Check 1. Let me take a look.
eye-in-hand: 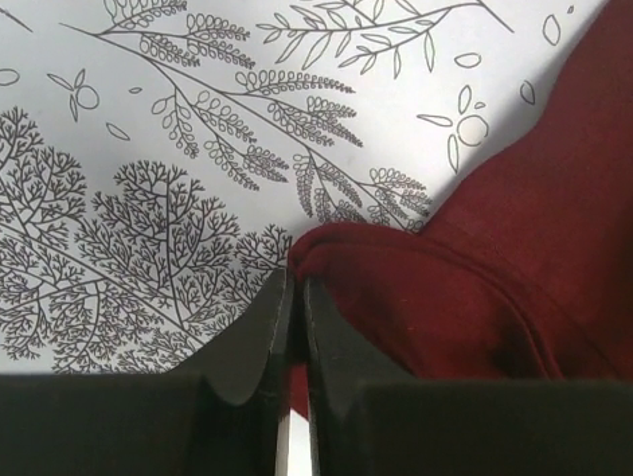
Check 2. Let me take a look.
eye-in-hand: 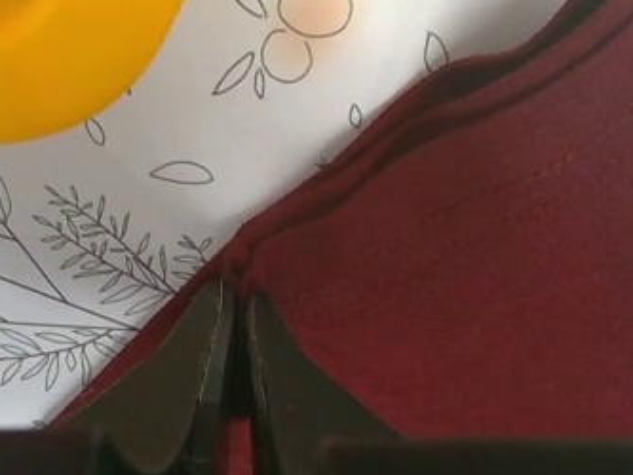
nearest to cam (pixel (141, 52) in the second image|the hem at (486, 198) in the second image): pixel (141, 52) in the second image
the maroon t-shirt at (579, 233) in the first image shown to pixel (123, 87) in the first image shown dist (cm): 12.4
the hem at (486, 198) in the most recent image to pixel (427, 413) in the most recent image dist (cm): 5.3
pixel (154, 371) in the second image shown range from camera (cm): 9.8
